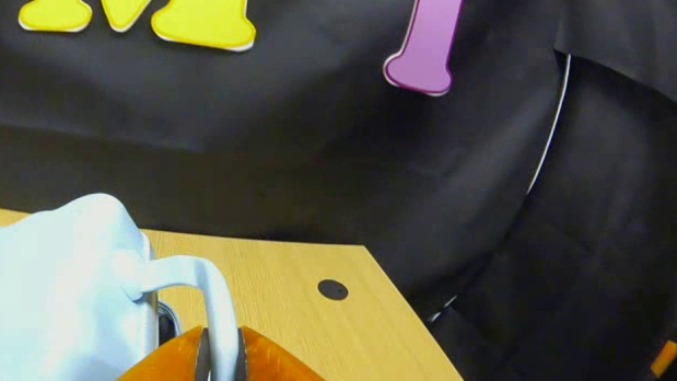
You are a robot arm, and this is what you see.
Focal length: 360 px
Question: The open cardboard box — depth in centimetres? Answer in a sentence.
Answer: I don't see any open cardboard box in this image.

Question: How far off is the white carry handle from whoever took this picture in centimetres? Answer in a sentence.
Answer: The camera is 12.9 centimetres from the white carry handle.

